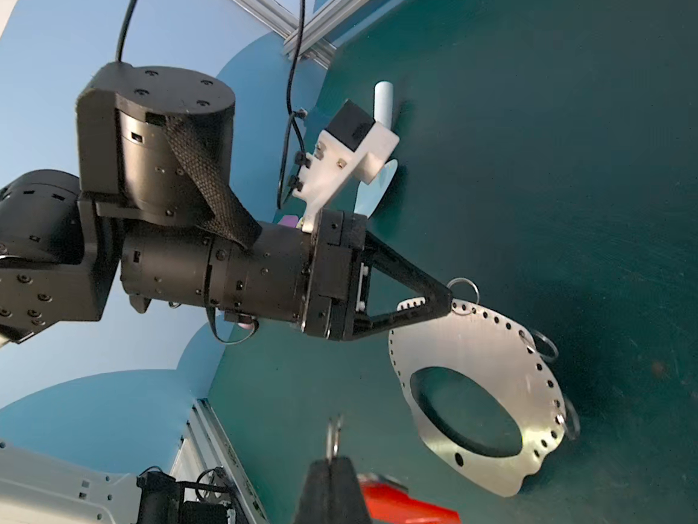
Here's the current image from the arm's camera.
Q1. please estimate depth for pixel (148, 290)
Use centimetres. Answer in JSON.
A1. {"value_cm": 22.7}

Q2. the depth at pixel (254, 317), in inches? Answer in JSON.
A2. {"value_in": 9.5}

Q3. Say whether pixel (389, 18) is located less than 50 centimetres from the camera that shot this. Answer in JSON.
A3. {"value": false}

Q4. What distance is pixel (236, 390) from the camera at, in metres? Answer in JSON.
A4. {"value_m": 0.673}

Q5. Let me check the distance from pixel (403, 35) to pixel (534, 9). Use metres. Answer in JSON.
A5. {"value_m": 0.244}

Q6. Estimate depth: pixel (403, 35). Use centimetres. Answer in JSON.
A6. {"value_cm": 61.1}

